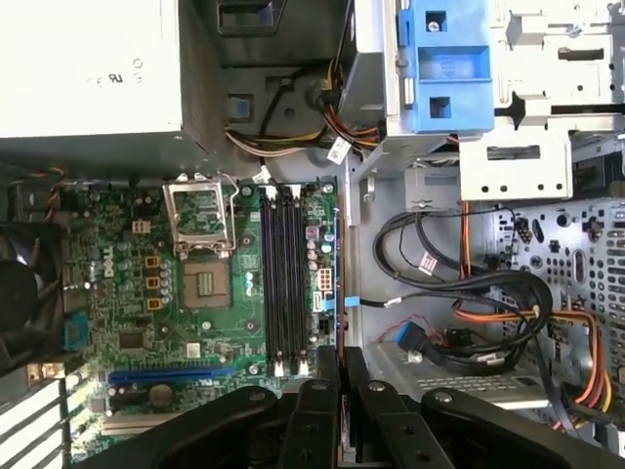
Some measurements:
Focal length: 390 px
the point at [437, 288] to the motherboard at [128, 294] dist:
27 centimeters
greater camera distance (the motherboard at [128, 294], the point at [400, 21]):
The motherboard at [128, 294]
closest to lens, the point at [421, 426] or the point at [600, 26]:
The point at [421, 426]
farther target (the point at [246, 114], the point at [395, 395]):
The point at [246, 114]
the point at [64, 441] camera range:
33 centimeters
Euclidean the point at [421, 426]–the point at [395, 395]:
2 centimeters
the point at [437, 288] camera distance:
33 centimeters
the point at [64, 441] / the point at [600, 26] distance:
49 centimeters
